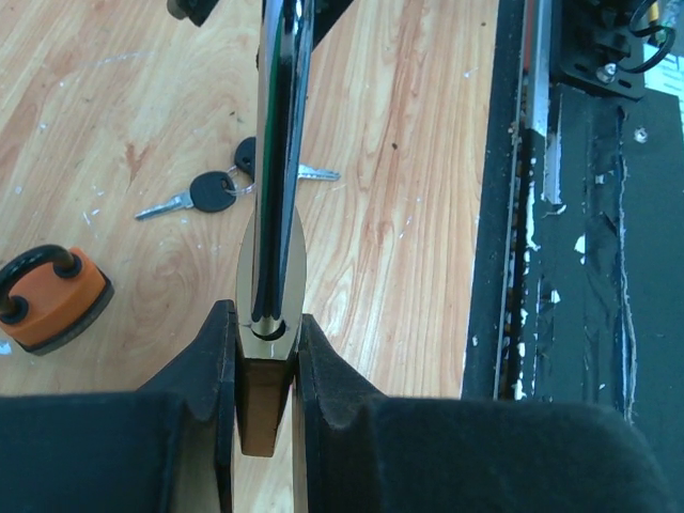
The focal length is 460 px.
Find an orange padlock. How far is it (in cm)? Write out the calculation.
Pixel: (51, 289)
Opposite edges: (6, 332), (89, 258)
Apparent size = sqrt((89 - 6)^2 + (332 - 258)^2) = 111 px
Actual size: about 4.1 cm
Depth = focal length * actual size / apparent size = 460 * 4.1 / 111 = 17.0 cm
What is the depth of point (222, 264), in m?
0.241
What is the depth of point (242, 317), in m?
0.095
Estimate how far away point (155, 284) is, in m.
0.231
